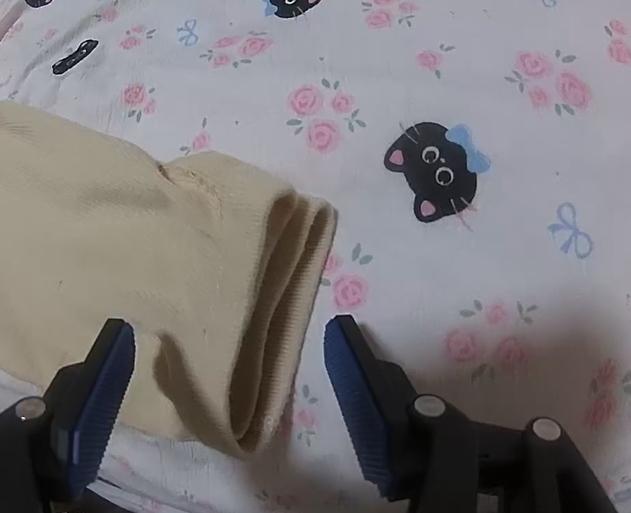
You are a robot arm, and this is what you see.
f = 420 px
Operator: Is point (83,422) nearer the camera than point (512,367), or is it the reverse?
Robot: point (83,422)
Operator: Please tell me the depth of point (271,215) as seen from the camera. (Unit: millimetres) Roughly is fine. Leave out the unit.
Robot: 121
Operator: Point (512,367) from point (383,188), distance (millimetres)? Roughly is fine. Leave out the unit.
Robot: 72
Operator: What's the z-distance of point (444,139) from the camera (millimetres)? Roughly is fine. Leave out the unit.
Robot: 134
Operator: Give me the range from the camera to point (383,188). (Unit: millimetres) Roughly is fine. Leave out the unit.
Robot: 139
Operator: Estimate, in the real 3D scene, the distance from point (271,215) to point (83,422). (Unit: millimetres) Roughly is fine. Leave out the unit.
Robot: 76
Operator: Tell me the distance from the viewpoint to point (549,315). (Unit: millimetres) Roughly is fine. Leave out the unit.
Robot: 119
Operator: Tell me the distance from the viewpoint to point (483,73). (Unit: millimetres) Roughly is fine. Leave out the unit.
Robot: 135
